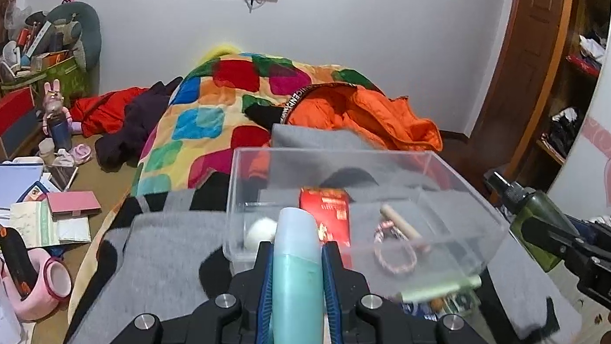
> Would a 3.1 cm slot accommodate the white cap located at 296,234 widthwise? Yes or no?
yes
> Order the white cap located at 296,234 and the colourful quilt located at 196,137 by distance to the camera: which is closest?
the white cap
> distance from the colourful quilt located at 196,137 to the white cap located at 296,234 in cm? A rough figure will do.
approx. 56 cm
